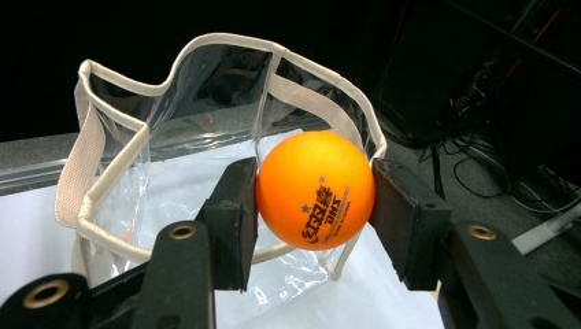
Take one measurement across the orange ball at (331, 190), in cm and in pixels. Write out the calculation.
Actual size ≈ 3.5 cm
Opposite edges: (256, 190), (374, 190)
Apparent size = 374 - 256 = 118 px
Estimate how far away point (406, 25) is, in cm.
129.2
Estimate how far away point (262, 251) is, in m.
0.146
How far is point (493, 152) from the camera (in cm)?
167.0
